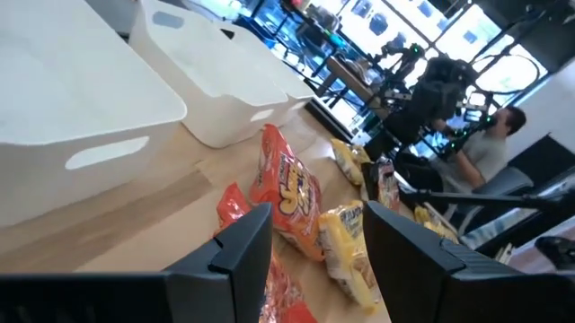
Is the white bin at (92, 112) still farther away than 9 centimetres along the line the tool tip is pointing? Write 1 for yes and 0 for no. 1
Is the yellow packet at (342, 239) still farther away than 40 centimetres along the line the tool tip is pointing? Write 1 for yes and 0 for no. 0
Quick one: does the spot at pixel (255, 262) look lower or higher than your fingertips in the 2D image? lower
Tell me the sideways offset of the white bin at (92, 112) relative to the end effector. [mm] left 198 millimetres
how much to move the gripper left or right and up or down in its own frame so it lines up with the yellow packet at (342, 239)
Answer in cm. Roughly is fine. right 5 centimetres; down 13 centimetres
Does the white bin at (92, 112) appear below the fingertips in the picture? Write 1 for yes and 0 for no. 0
